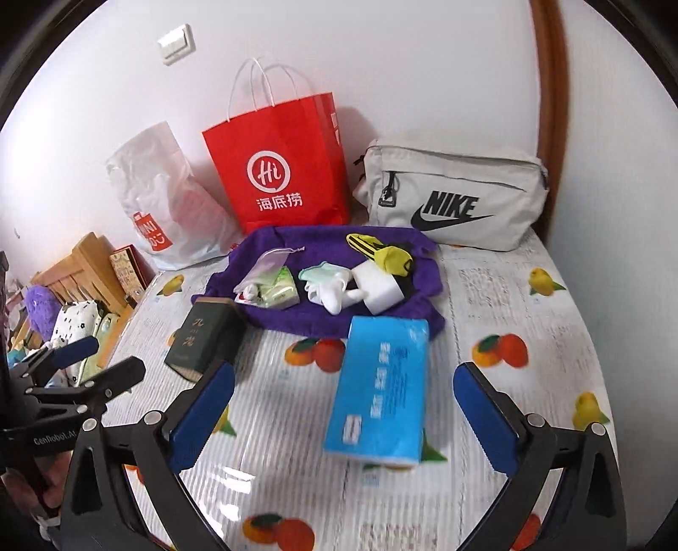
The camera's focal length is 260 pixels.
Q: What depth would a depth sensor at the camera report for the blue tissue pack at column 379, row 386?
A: 9.1 in
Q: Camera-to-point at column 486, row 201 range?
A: 14.6 in
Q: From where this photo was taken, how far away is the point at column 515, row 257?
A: 15.7 in
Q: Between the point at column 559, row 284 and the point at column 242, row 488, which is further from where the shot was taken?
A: the point at column 559, row 284
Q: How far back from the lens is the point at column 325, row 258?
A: 18.4 in
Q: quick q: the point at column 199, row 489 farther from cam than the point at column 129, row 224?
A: no
